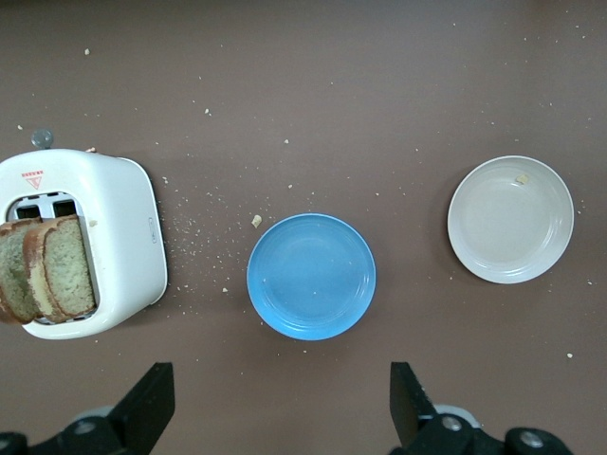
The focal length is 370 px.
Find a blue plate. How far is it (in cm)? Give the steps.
Location: (311, 276)
Edges: (247, 277), (376, 277)
Size in the image = 376 − 247 = 129 px
Actual size ≈ 19.8 cm
Distance from the camera = focal length × actual size ÷ size in the image = 370 × 19.8 ÷ 129 = 56.8 cm
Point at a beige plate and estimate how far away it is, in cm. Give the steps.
Location: (510, 220)
Edges: (510, 155), (510, 283)
Size in the image = 283 − 155 = 128 px
Actual size ≈ 19.7 cm
Distance from the camera = focal length × actual size ÷ size in the image = 370 × 19.7 ÷ 128 = 56.9 cm
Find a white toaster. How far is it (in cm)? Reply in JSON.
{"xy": [114, 227], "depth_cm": 43.4}
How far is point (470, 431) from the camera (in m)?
0.100
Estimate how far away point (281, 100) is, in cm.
56.3
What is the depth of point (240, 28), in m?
0.552
